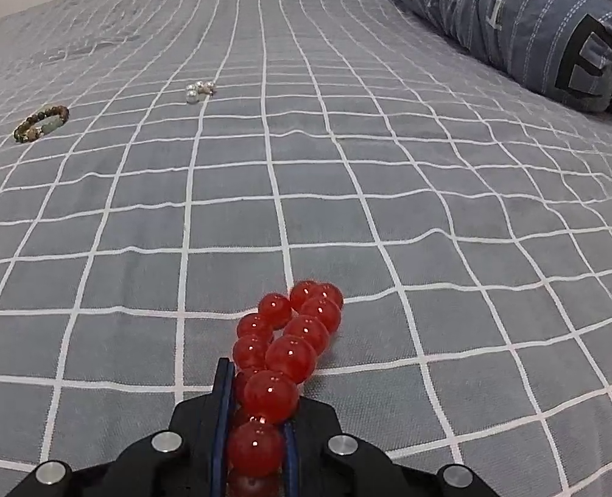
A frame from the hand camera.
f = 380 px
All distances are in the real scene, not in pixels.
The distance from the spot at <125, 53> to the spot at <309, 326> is 560 millimeters.
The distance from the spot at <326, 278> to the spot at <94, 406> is 113 millimeters.
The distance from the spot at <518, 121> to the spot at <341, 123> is 192 millimeters.
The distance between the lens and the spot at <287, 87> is 332 millimeters.
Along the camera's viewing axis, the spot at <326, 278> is 172 millimeters out.
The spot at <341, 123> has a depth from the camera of 281 millimeters.
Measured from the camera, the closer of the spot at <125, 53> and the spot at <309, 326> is the spot at <309, 326>.
